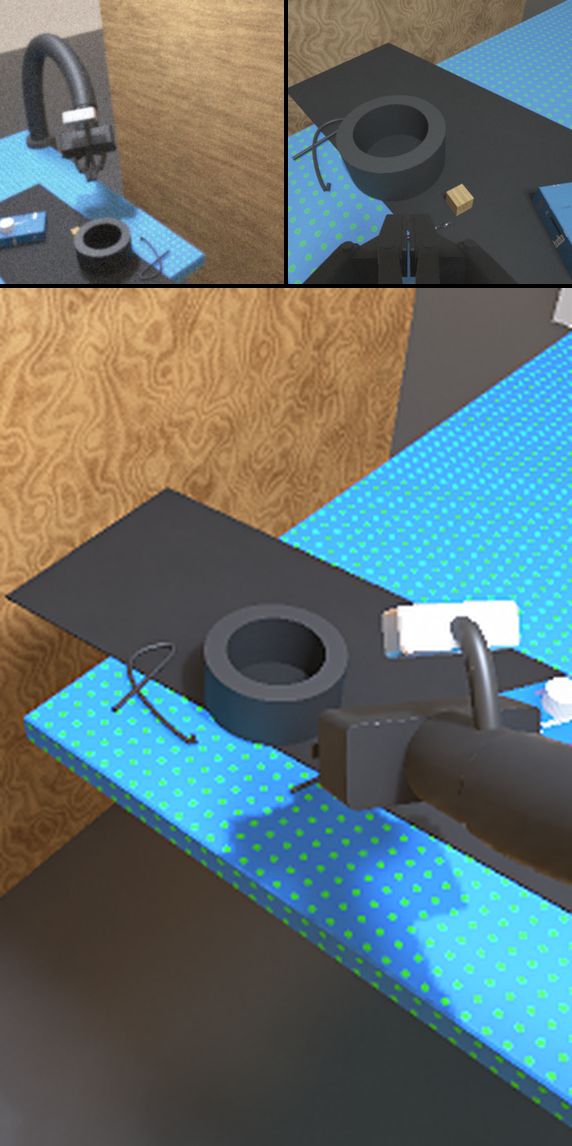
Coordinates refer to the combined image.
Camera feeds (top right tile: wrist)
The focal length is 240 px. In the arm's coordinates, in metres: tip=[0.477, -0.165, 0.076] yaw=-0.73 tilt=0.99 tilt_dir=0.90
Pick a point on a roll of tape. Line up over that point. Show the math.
Roll of tape: pixel (401, 169)
Going straight down, the gripper lands at: (419, 278)
Offset right in the image ≈ -0.010 m
Offset up in the image ≈ 0.071 m
Image right, in the arm's axes = (cos(yaw), sin(yaw)) = (cos(-0.73), sin(-0.73)) = (0.745, -0.667)
Image up, in the arm's axes = (-sin(yaw), cos(yaw)) = (0.667, 0.745)
Move = offset right × image right + offset up × image up = -0.010 × (0.745, -0.667) + 0.071 × (0.667, 0.745) = (0.040, 0.060) m
Goal = tip + move = (0.477, -0.165) + (0.040, 0.060) = (0.517, -0.105) m
Distance to move = √(0.040² + 0.060²) = 0.072 m
Lined up before moving (within 0.02 m)? 0.072 ≥ 0.02, so no
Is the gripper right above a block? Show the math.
Block: pixel (459, 199)
Going straight down, the gripper lands at: (419, 278)
Offset right in the image ≈ 0.039 m
Offset up in the image ≈ 0.057 m
Image right, in the arm's axes = (cos(yaw), sin(yaw)) = (cos(-0.73), sin(-0.73)) = (0.745, -0.667)
Image up, in the arm's axes = (-sin(yaw), cos(yaw)) = (0.667, 0.745)
Move = offset right × image right + offset up × image up = 0.039 × (0.745, -0.667) + 0.057 × (0.667, 0.745) = (0.067, 0.016) m
Goal = tip + move = (0.477, -0.165) + (0.067, 0.016) = (0.544, -0.149) m
Distance to move = √(0.067² + 0.016²) = 0.069 m
Lined up (within 0.02 m)? 0.069 ≥ 0.02, so no
